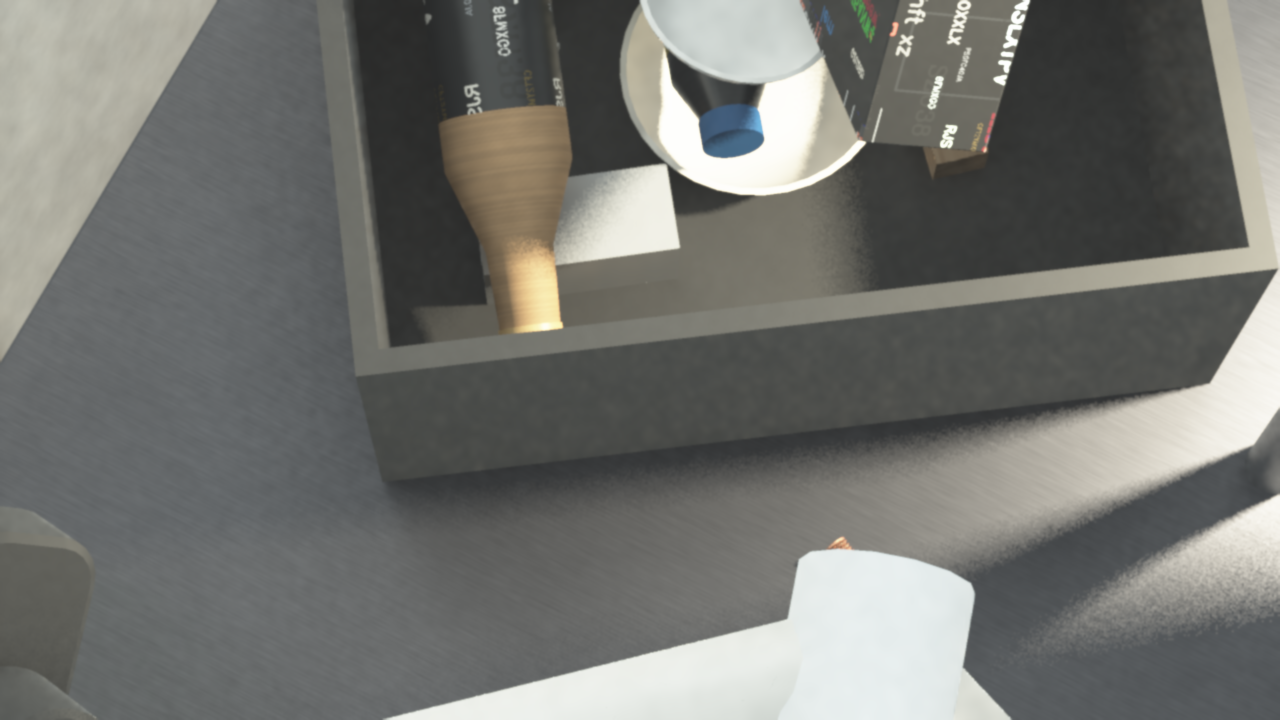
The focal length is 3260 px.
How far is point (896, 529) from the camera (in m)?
1.545
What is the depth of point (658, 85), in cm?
159.7
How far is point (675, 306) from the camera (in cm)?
157.5
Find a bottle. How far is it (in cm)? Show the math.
Location: (504, 142)
Endpoints: (445, 170), (571, 153)
Apparent size = sqrt((571 - 445)^2 + (170 - 153)^2) = 127 px
Physical size ≈ 5.9 cm
Depth = focal length * physical size / apparent size = 3260 * 5.9 / 127 = 151.4 cm
